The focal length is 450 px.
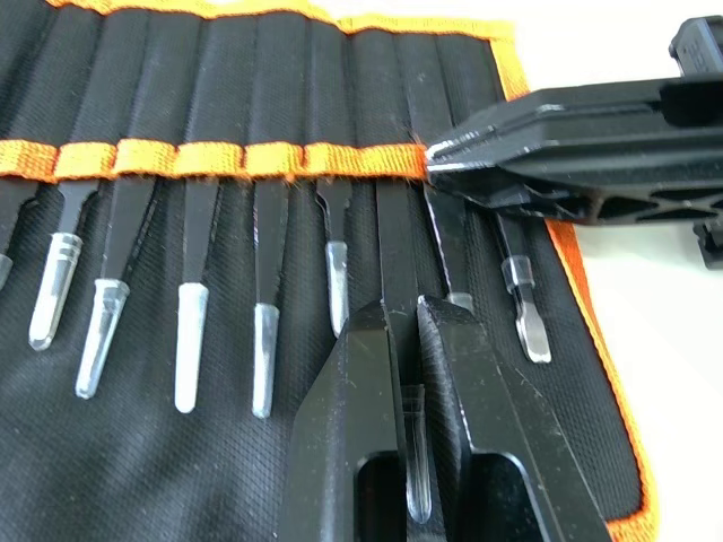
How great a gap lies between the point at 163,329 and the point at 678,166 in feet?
0.381

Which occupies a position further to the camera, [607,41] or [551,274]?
[607,41]

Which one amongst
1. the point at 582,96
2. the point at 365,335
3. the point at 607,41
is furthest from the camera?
the point at 607,41

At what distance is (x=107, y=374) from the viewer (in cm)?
9.1

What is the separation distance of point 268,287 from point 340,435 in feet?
0.167

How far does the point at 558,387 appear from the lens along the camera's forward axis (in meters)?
0.102

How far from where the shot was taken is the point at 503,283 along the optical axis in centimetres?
11.5

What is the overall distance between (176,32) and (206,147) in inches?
1.98

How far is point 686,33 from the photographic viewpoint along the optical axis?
0.132 metres

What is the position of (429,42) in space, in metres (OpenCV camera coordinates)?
(0.024, -0.079, 0.153)

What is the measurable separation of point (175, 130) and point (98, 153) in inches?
0.77

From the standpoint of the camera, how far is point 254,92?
0.423ft

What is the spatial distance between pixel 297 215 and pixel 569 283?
7.3cm

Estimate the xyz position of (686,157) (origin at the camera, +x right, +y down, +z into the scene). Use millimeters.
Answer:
(69, -24, 93)

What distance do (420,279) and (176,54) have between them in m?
0.099

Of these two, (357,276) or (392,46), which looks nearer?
(357,276)

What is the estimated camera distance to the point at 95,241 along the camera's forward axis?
0.103 metres

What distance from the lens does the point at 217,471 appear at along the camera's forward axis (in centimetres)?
8.5

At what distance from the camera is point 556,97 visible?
0.101 meters

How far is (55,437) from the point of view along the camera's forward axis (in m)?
0.084

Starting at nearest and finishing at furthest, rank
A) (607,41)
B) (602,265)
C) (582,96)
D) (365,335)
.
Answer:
(365,335) < (582,96) < (602,265) < (607,41)

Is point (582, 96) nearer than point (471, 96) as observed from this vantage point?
Yes

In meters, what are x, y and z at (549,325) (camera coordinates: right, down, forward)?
(0.047, 0.014, 0.109)
